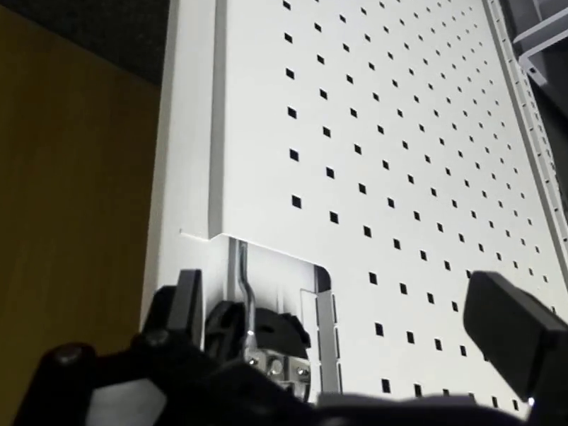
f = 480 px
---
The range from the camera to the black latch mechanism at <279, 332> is 278 mm.
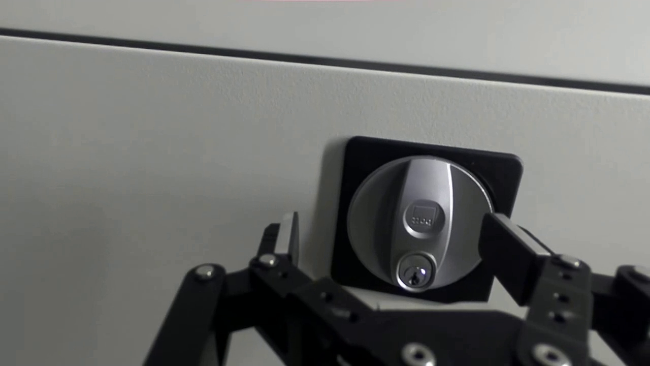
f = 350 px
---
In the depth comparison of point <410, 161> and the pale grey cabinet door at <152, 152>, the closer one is point <410, 161>.
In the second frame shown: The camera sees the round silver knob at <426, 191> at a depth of 180 mm.
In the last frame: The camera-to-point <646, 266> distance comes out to 186 mm.
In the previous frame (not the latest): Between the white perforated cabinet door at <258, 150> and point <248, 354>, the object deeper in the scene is the white perforated cabinet door at <258, 150>.
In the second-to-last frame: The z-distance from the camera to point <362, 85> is 459 mm.
